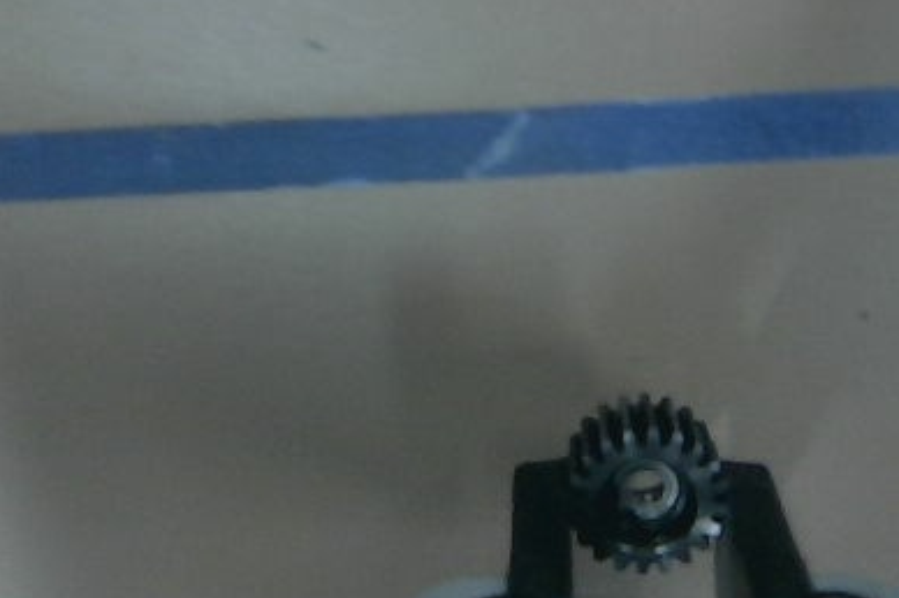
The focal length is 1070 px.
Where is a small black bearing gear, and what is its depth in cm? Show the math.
Location: (640, 464)
Endpoints: (640, 397), (653, 564)
Size in pixels = sqrt((653 - 640)^2 + (564 - 397)^2) = 168 px
Actual size ≈ 2.3 cm
Distance from the camera = focal length * actual size / size in pixels = 1070 * 2.3 / 168 = 14.6 cm
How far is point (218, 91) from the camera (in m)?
0.15
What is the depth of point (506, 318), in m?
0.16
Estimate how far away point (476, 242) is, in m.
0.16
